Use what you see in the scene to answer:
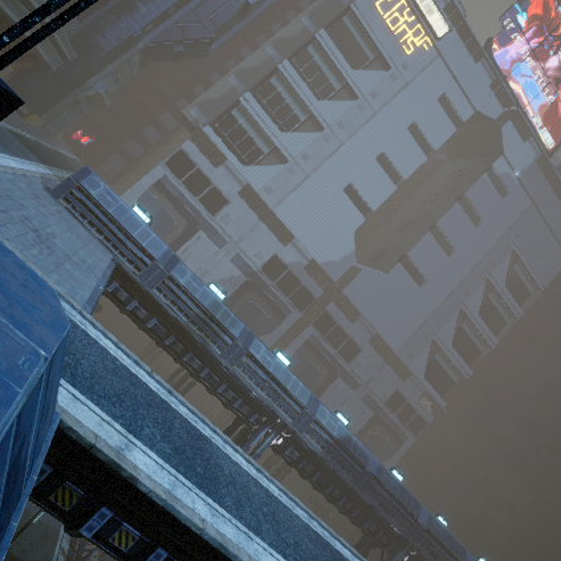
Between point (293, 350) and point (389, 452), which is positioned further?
point (389, 452)

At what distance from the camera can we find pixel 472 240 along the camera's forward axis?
190ft

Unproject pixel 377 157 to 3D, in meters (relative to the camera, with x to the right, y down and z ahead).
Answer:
(12.31, -15.81, 51.76)

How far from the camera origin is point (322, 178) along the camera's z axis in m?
50.0

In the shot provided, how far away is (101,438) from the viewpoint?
296 inches

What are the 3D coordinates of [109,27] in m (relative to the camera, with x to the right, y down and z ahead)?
(-14.24, -21.18, 33.65)

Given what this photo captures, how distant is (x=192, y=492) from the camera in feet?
28.6

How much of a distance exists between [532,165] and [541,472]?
4014 cm

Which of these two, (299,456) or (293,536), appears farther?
(299,456)

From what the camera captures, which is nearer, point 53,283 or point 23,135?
point 53,283

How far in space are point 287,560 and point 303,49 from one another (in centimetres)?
5162

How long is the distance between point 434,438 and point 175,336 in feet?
192

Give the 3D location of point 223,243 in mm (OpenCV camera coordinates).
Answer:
(-6381, -4475, 48168)

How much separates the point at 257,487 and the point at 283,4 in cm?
6497

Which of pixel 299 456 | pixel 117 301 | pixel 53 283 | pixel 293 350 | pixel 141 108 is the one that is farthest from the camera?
pixel 141 108

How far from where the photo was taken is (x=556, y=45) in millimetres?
55802

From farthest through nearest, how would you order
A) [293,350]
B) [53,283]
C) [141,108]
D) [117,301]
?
[141,108] → [293,350] → [117,301] → [53,283]

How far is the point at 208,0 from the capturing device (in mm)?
37980

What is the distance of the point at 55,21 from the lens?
3516 mm

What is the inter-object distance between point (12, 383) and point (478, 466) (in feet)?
229

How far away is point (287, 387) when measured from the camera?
25.1 m

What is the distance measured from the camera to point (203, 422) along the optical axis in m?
12.6

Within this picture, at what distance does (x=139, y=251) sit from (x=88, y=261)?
5608 millimetres
